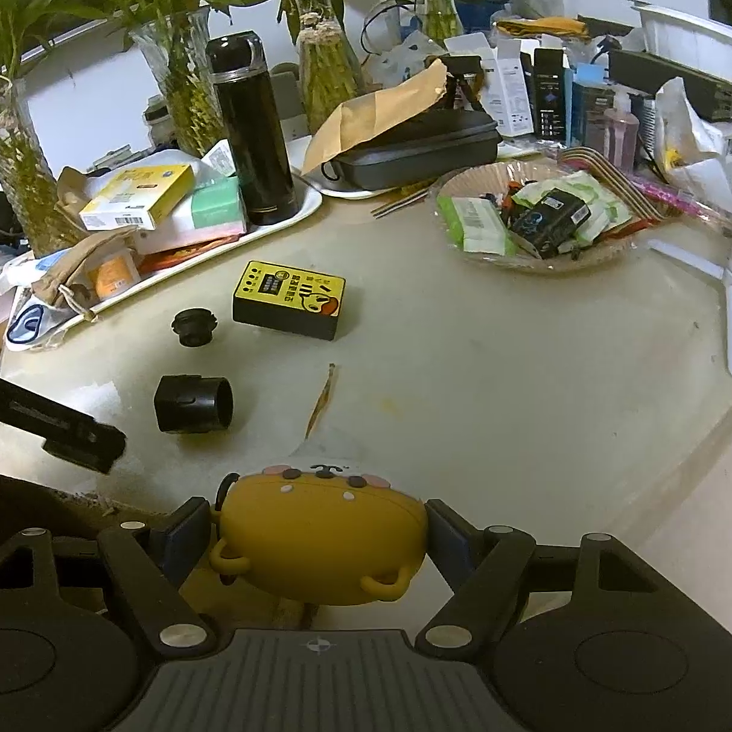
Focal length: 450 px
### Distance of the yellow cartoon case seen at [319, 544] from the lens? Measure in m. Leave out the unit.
0.106

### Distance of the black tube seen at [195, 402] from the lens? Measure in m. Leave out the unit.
0.302

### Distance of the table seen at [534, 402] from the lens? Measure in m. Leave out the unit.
0.293

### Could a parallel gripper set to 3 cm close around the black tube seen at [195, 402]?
No.

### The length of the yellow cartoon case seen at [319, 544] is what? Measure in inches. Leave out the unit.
2.1

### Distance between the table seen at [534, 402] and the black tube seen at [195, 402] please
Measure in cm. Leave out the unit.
23.6

